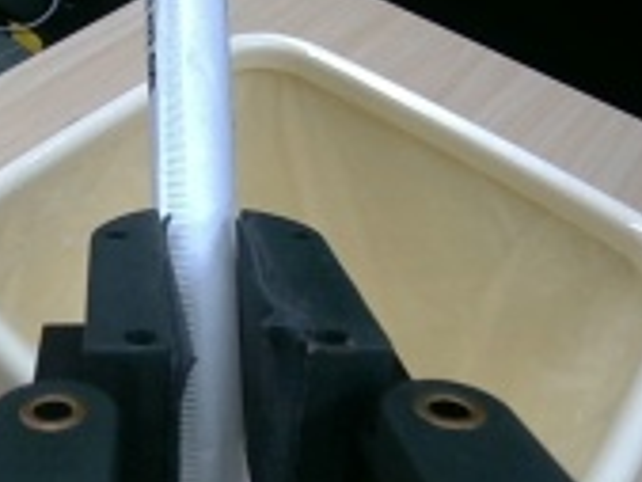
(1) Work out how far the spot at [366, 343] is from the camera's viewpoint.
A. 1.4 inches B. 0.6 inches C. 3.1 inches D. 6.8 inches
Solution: C
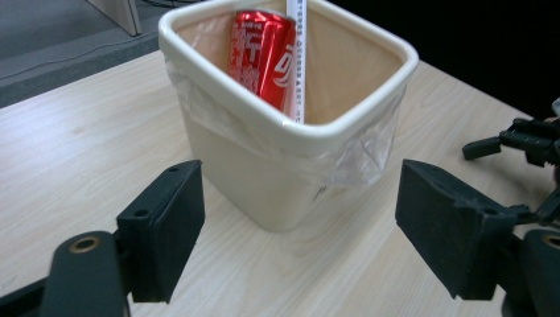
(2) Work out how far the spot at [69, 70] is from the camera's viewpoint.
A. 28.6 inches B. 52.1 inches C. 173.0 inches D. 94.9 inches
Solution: B
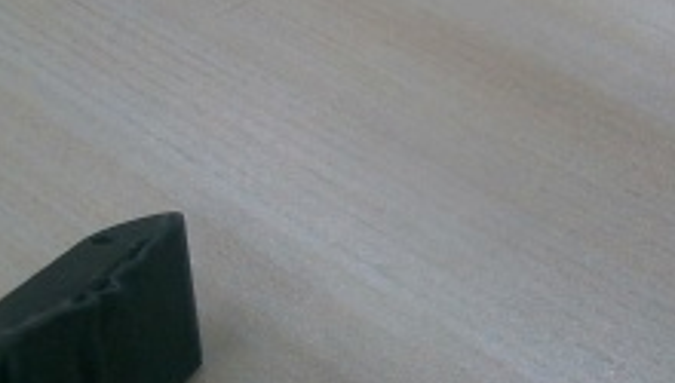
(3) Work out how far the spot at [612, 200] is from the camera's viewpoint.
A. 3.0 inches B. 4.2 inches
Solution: B
